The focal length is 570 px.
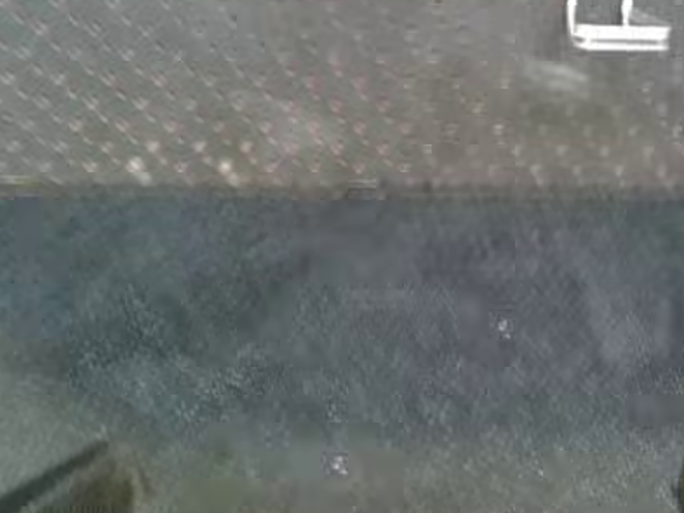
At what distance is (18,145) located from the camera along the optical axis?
338mm

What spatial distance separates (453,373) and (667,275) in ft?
0.440

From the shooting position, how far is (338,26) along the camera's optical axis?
0.284 metres

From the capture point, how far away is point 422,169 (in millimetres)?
335

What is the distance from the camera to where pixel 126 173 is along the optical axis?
347 mm

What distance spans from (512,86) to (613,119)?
0.064 m

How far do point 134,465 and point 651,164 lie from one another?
0.316 metres

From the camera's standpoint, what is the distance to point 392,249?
306mm

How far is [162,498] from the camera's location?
21.8 centimetres

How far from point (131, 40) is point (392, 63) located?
132 millimetres

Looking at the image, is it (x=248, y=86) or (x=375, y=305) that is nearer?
(x=375, y=305)

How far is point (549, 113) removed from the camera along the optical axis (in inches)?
12.12

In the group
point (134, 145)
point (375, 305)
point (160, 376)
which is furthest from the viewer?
point (134, 145)

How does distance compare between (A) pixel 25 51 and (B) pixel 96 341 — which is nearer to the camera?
(B) pixel 96 341

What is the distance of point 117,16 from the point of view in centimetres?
28.7

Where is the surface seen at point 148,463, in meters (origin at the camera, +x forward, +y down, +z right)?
(0.229, 0.082, -0.076)

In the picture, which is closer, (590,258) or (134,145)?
(590,258)

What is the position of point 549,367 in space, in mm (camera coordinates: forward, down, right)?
(250, 51, 95)

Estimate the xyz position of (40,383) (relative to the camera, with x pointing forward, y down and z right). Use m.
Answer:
(0.257, 0.056, -0.131)

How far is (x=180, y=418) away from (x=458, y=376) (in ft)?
0.397

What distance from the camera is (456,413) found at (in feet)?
0.778

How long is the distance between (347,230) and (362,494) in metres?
0.147

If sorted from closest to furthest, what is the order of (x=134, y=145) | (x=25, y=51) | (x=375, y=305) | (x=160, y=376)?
(x=160, y=376) < (x=375, y=305) < (x=25, y=51) < (x=134, y=145)
